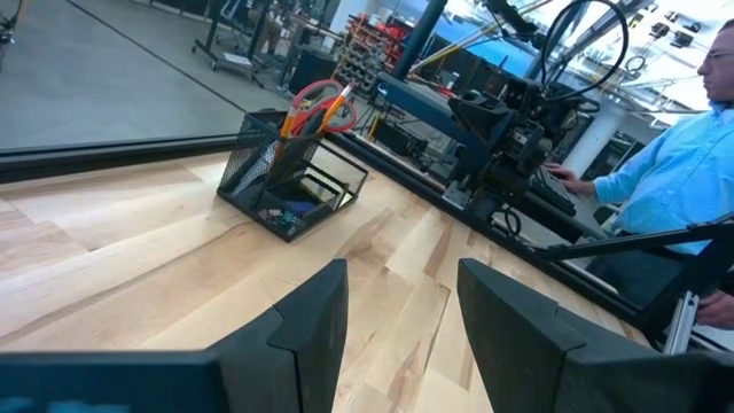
Operator: The organizer at pixel (244, 172) vs the surface at (179, 239), which is nearer the lens?
Robot: It's the surface at (179, 239).
Operator: The surface at (512, 389) vs the surface at (134, 228), which is nearer the lens?
Robot: It's the surface at (512, 389).
Operator: The surface at (103, 68) vs the surface at (627, 139), which is nearer the lens?
Robot: It's the surface at (103, 68).
Operator: The surface at (163, 243) vs the surface at (244, 26), which is nearer the lens?
Robot: It's the surface at (163, 243).
Operator: distance from the organizer at pixel (244, 172) to the surface at (179, 239)?
Robot: 12.3 cm or so.
